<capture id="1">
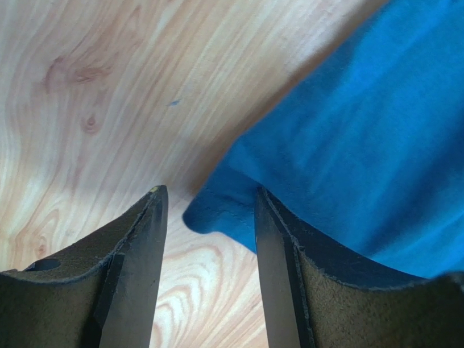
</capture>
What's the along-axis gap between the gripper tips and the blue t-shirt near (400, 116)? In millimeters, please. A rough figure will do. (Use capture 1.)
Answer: 14mm
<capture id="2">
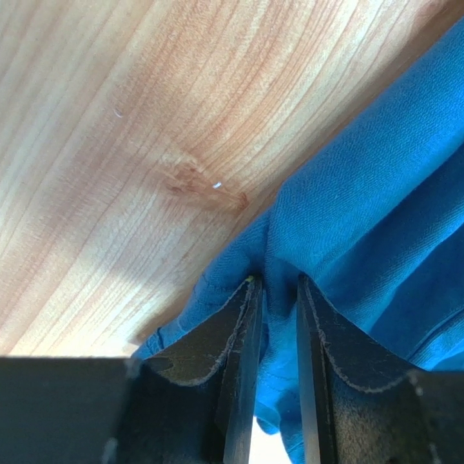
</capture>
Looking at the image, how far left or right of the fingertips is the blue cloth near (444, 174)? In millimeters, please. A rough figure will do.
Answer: right: 51mm
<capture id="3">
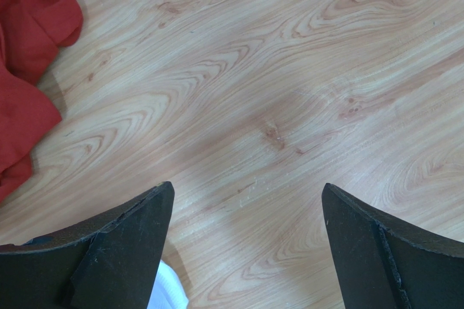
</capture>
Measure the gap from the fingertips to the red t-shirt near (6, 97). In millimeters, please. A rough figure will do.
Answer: 266mm
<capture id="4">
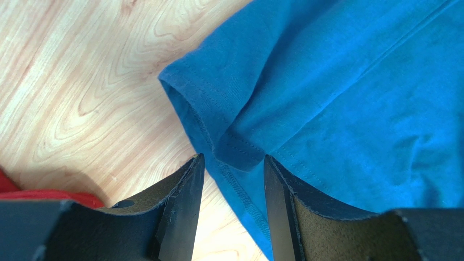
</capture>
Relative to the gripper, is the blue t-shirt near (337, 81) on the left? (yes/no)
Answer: no
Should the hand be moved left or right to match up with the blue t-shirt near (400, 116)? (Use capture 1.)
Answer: right
